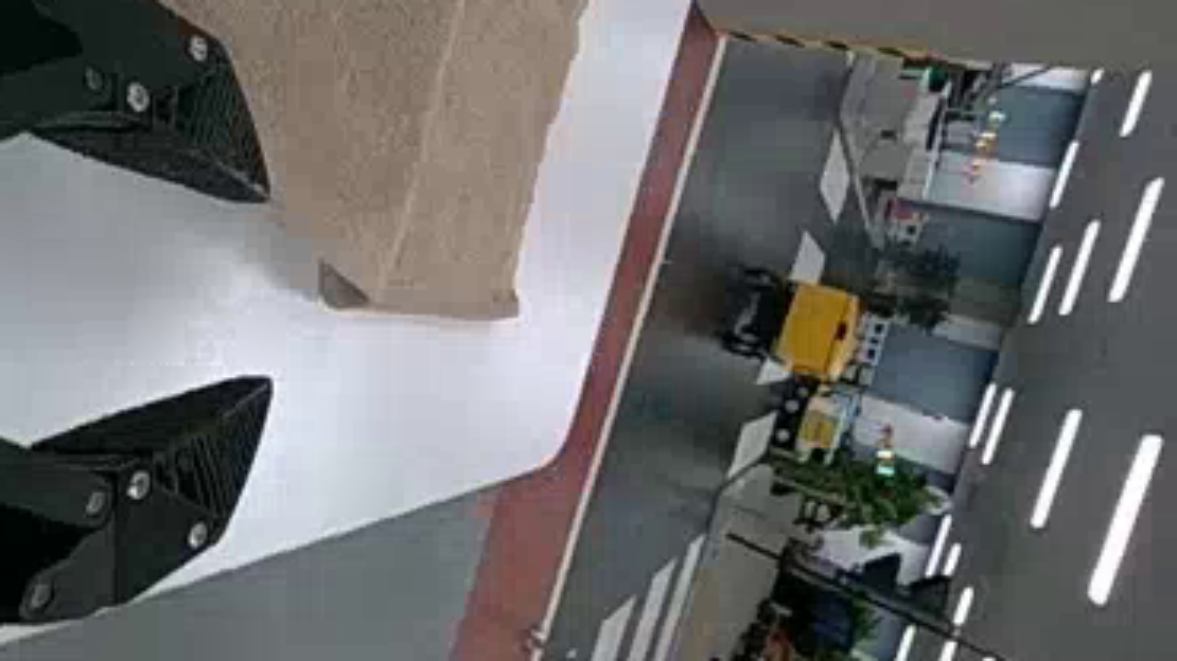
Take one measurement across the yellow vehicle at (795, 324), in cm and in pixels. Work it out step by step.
True size ≈ 54.3 cm
Edges: (783, 361), (810, 283)
Apparent size = √((810 − 783)² + (361 − 283)²) = 83 px
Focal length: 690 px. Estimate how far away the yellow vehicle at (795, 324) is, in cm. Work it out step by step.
Distance from the camera = focal length × true size ÷ apparent size = 690 × 54.3 ÷ 83 = 451.4 cm
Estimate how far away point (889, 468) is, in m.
8.30
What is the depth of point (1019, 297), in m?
12.72
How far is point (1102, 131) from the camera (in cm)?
1014.3
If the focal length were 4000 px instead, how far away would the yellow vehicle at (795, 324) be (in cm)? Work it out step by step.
Distance from the camera = focal length × true size ÷ apparent size = 4000 × 54.3 ÷ 83 = 2616.9 cm
